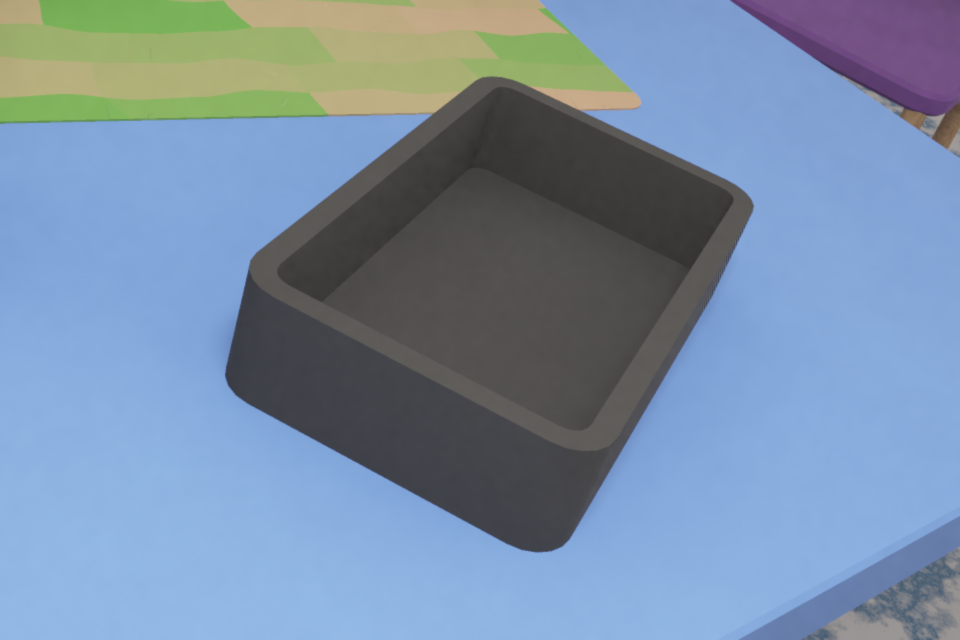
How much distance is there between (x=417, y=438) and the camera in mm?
366

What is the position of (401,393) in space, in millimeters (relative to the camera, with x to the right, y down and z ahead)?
(-21, 19, 361)

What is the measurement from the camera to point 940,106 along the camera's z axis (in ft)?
5.235

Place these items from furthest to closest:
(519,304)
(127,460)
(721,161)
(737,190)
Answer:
1. (721,161)
2. (737,190)
3. (519,304)
4. (127,460)

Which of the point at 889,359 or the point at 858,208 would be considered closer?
the point at 889,359

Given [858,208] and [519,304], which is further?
[858,208]

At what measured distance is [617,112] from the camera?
1.982 ft

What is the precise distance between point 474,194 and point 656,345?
5.25 inches

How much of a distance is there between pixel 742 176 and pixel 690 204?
101 millimetres

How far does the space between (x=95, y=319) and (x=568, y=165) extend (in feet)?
0.632

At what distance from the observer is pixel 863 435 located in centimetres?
46.0

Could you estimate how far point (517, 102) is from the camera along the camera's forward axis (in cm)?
50.6

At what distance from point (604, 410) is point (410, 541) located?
6.2cm

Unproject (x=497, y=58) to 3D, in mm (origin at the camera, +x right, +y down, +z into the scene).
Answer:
(8, -117, 611)

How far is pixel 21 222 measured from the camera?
422 millimetres

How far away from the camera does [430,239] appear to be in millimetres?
474

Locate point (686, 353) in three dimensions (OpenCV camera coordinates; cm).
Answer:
(7.1, 1.2, 46.9)

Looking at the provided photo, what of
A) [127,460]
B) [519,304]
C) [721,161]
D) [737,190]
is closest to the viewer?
[127,460]

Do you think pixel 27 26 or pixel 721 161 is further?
pixel 721 161

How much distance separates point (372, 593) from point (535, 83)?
0.315 meters

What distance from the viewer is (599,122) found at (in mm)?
502

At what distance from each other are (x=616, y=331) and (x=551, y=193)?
0.258ft

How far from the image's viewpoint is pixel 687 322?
0.418 metres
